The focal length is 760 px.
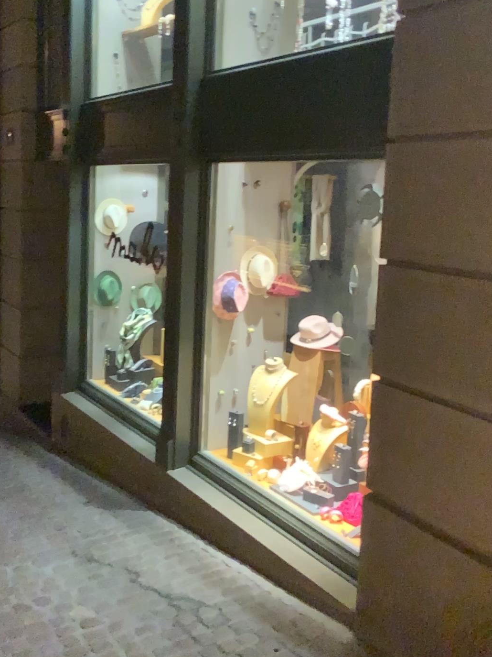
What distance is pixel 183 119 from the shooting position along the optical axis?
14.3 feet

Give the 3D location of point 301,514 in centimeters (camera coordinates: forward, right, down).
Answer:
(394, 28, 93)

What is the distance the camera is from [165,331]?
4.64 m

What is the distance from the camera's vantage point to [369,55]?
10.6 ft

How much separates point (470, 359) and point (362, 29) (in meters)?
1.89

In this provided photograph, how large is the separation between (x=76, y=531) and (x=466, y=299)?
273cm

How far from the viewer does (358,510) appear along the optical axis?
12.2ft

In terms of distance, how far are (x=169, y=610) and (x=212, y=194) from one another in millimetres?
2352

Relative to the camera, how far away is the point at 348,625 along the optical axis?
328 cm

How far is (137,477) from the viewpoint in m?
4.90

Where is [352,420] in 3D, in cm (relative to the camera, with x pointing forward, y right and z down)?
(451, 62, 53)

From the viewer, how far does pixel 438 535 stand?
9.36 feet

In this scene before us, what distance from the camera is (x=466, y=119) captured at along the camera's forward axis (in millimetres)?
2587

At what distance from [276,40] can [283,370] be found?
2.06m

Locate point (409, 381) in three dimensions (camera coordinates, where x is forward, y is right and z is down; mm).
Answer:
(2937, 619, 198)

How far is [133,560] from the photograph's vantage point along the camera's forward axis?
3.99 meters

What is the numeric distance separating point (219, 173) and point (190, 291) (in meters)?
0.74

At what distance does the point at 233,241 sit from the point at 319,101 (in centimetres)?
142
